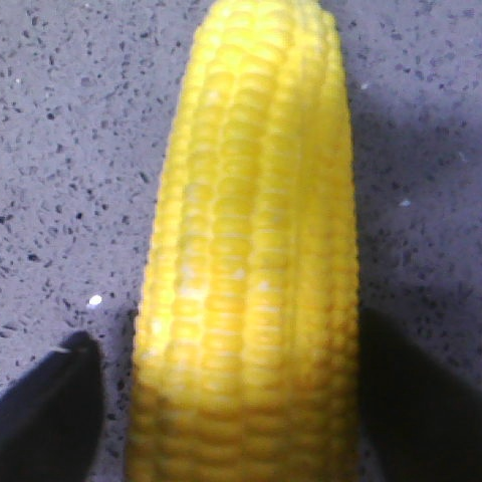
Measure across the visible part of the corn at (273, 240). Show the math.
Real size: about 4.5 cm
Edges: (151, 240), (355, 241)
Size in the image = sqrt((355 - 151)^2 + (241 - 240)^2) = 204 px
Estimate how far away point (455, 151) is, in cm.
14.6
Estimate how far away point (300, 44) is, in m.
0.11
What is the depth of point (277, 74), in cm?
10.4
